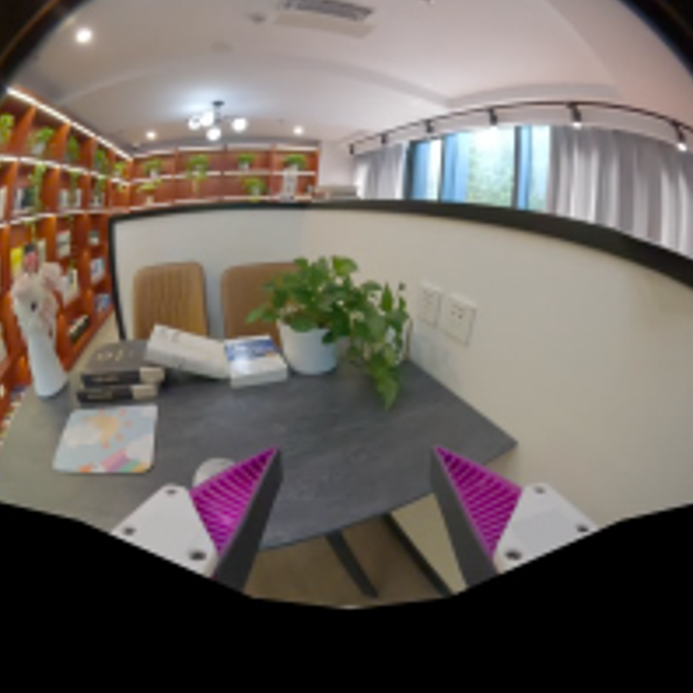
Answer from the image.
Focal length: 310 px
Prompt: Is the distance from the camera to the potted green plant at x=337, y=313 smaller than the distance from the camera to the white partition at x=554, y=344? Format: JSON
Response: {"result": false}

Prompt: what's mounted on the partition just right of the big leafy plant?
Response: two white wall sockets

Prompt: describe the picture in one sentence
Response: A two-jawed gripper with magenta ribbed inner faces is held in front of a dark grey table with books, a leafy plant in a white pot and a pastel mat, in a room with wooden shelves and curtained windows.

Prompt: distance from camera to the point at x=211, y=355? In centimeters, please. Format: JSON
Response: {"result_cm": 70.4}

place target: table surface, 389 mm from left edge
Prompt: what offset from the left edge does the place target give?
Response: 389 mm

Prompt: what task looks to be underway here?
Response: unclear, maybe tidying or picking up desk items

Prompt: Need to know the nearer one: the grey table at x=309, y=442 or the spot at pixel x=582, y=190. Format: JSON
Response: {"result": "grey table at x=309, y=442"}

